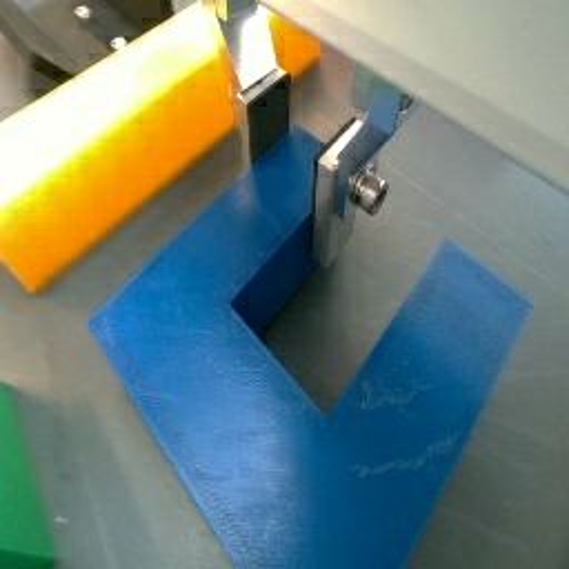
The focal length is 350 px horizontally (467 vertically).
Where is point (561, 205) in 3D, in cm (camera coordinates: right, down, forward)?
(13.8, -2.9, 16.7)

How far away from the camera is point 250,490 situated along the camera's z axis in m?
0.10

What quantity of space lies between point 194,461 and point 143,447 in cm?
3.3

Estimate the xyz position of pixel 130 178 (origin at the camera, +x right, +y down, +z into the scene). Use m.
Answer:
(-0.071, -0.038, 0.165)

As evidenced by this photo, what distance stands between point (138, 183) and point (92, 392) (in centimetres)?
7.8

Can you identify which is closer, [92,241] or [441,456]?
[441,456]

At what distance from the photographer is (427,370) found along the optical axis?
110 mm

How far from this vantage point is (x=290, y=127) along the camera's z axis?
0.546 feet

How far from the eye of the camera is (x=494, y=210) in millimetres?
167

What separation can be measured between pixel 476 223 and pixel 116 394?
0.554ft

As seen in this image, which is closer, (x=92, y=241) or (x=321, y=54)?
(x=92, y=241)

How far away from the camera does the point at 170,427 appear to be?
0.349ft

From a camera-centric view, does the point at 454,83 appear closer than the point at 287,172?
Yes

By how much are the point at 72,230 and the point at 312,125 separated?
0.13 m

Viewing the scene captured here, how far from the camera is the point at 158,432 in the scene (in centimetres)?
10.6

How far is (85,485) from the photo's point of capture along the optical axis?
12.0 centimetres

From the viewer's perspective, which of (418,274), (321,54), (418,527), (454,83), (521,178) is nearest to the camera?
(454,83)

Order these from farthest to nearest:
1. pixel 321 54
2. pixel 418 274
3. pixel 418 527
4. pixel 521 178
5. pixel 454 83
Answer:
pixel 321 54
pixel 521 178
pixel 418 274
pixel 418 527
pixel 454 83

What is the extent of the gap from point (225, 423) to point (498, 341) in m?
0.09

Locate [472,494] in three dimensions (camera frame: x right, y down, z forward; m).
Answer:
(0.065, 0.053, 0.114)

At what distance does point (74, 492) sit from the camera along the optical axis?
0.12 metres

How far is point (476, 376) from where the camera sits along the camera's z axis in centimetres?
10.9

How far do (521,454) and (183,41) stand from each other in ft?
0.64
